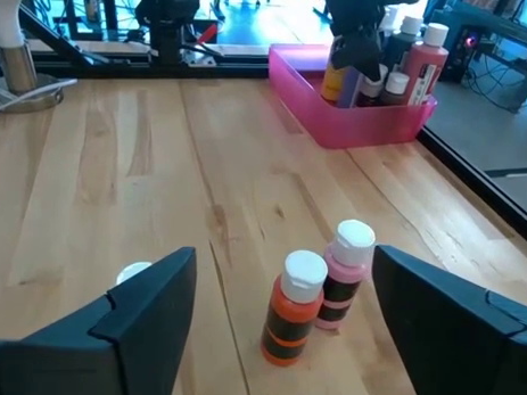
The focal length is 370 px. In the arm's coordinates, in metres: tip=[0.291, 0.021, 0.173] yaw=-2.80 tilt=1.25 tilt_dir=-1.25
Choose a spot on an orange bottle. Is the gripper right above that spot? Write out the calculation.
Orange bottle: pixel (295, 307)
Where the gripper would land: below the picture
Offset right in the picture ≈ 0.021 m
Offset up in the picture ≈ 0.067 m
Picture right, in the arm's axes = (cos(yaw), sin(yaw)) = (cos(-2.80), sin(-2.80)) = (-0.942, -0.335)
Picture up, in the arm's axes = (-sin(yaw), cos(yaw)) = (0.335, -0.942)
Move = offset right * picture right + offset up * picture up = 0.021 * (-0.942, -0.335) + 0.067 * (0.335, -0.942) = (0.003, -0.070) m
New position = tip + move = (0.291, 0.021) + (0.003, -0.070) = (0.294, -0.049) m
Length of the move = sqrt(0.003^2 + (-0.070)^2) = 0.070 m
Lined up (within 0.02 m)? 0.070 >= 0.02, so no
